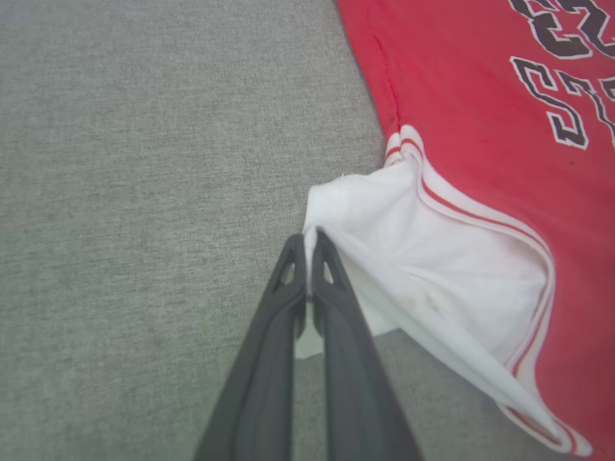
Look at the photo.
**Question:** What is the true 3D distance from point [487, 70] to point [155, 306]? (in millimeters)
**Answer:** roughly 218 millimeters

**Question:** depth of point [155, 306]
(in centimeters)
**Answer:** roughly 12.4 centimeters

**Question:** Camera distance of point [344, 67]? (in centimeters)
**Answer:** roughly 17.3 centimeters

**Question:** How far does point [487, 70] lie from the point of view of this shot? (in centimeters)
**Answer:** roughly 18.0 centimeters

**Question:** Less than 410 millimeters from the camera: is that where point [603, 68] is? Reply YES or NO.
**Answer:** YES

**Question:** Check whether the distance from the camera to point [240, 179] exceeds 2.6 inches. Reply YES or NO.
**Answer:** YES

